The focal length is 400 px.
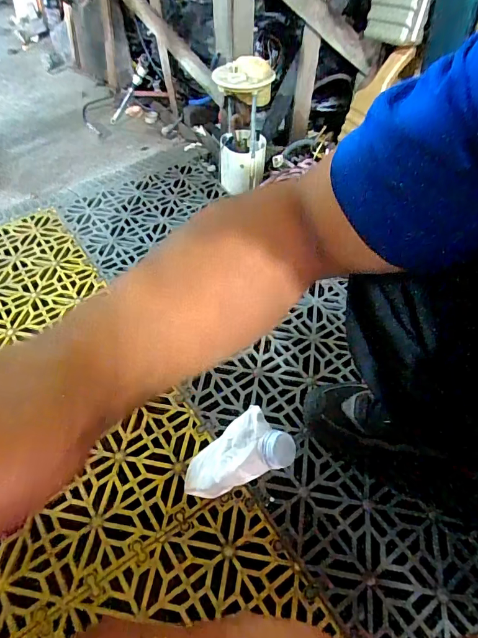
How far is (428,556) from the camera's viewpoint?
529mm

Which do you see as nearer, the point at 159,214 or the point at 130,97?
the point at 159,214

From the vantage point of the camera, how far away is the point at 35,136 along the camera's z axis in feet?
3.952

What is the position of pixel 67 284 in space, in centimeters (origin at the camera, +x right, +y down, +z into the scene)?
(-35.2, -7.1, 80.8)

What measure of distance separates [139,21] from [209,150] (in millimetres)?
354

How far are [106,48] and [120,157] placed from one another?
14.47 inches

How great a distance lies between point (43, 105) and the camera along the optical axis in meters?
1.317

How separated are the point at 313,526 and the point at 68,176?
1035 mm

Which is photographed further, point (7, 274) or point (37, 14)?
point (37, 14)

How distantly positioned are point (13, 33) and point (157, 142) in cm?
100.5

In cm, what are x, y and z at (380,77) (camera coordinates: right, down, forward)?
(34.5, -58.7, 98.5)

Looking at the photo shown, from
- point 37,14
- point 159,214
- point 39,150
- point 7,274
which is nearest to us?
point 7,274

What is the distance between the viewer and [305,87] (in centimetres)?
102.8

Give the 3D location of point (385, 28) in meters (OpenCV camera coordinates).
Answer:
(0.355, -0.704, 0.981)

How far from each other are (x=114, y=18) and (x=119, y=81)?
0.169m

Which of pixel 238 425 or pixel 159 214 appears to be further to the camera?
pixel 159 214

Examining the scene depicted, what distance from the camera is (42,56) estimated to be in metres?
1.502

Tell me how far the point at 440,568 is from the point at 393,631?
0.105m

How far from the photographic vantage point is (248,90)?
79.7 cm

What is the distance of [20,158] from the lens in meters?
1.131

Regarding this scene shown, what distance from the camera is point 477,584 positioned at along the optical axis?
1.679 feet

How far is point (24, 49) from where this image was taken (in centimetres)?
154.9

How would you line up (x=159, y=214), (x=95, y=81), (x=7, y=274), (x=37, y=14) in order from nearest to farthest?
(x=7, y=274) < (x=159, y=214) < (x=95, y=81) < (x=37, y=14)
